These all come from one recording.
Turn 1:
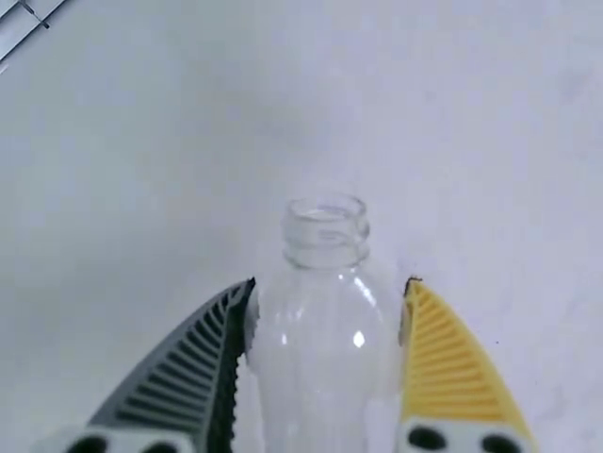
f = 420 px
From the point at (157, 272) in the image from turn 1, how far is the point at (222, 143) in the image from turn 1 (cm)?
~8.8 centimeters
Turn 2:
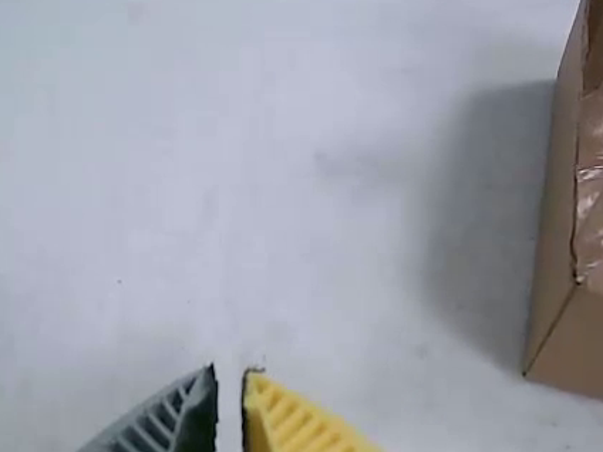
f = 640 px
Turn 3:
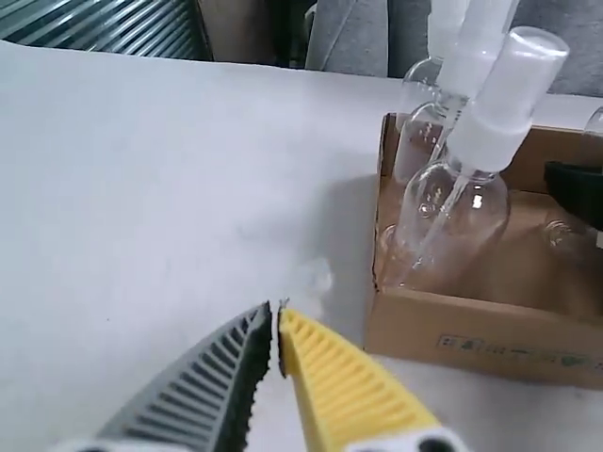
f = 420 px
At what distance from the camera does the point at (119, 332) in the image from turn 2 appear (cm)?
20.0 centimeters.
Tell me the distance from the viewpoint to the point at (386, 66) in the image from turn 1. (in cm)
Maybe 27.3 centimeters.
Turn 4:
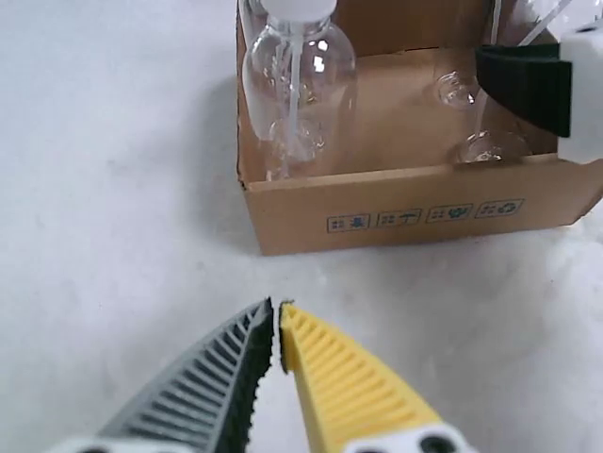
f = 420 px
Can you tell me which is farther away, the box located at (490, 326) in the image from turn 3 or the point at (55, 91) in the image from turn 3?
The point at (55, 91) in the image from turn 3 is the farther one.
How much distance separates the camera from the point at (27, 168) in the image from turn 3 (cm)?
The camera is 30.1 centimeters from the point at (27, 168) in the image from turn 3.
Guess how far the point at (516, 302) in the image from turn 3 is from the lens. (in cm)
It's 23.5 centimeters away.
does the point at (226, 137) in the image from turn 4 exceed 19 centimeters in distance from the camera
yes
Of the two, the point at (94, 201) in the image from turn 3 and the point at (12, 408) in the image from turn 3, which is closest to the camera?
Closer: the point at (12, 408) in the image from turn 3
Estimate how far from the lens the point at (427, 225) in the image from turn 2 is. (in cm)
The depth is 22.7 centimeters.
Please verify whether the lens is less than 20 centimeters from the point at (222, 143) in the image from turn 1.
no
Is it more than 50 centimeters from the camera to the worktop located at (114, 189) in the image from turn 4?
no
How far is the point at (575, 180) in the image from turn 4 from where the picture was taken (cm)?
Looks like 18.7 centimeters.
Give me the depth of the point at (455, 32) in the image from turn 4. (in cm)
28.2 centimeters or so.
